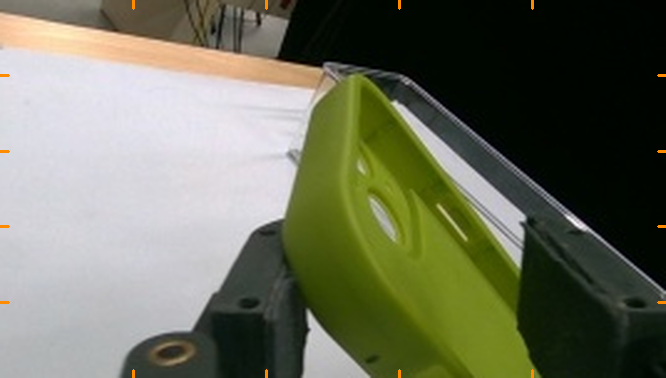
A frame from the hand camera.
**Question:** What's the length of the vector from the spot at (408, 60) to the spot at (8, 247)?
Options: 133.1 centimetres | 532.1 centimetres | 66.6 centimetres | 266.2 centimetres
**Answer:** 133.1 centimetres

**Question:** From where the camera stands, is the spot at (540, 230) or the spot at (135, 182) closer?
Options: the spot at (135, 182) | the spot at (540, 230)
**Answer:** the spot at (540, 230)

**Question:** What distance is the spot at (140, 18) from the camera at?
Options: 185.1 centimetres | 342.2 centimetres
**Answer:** 185.1 centimetres

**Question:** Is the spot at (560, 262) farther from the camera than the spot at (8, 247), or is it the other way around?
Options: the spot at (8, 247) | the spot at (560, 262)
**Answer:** the spot at (8, 247)

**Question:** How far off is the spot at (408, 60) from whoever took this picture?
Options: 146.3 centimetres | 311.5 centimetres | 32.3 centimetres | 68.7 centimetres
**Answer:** 146.3 centimetres

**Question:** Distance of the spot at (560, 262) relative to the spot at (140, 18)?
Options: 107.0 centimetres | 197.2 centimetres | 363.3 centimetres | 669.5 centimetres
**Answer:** 197.2 centimetres

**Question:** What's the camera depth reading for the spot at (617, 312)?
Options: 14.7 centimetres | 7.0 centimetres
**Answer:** 7.0 centimetres

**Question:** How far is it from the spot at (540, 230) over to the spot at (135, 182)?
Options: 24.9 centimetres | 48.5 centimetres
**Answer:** 24.9 centimetres

